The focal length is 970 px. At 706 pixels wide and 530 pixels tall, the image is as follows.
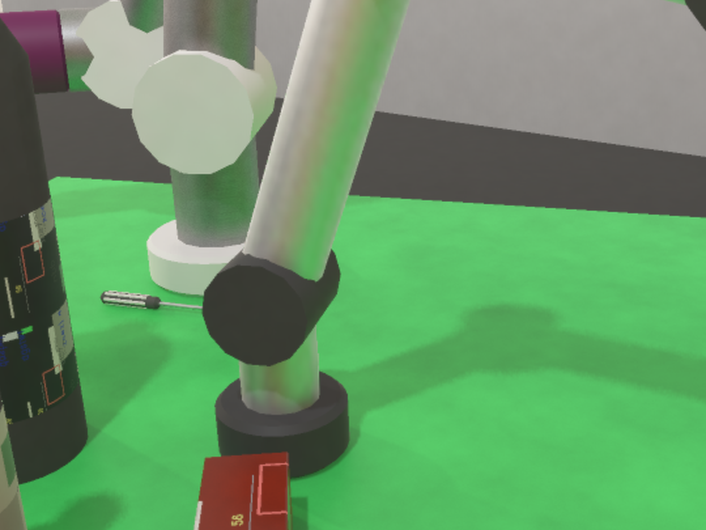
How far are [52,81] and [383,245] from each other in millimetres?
324

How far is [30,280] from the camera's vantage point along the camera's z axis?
53.0cm

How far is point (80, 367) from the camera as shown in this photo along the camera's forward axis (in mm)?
691

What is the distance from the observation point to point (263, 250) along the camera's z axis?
516mm

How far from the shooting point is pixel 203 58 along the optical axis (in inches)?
28.66

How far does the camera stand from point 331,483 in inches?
21.61

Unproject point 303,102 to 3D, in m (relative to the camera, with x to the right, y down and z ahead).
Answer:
(-0.024, -0.080, 0.479)

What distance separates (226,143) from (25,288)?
0.26 meters

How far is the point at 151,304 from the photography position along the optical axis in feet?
2.53

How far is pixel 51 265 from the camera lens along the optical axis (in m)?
0.55

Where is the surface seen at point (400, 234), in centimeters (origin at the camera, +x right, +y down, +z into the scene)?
(4.5, -2.8, 91.6)

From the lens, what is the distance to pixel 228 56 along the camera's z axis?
0.75m

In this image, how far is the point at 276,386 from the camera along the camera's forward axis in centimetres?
54.6

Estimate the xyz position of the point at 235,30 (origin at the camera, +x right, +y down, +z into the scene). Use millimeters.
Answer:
(-89, -179, 744)
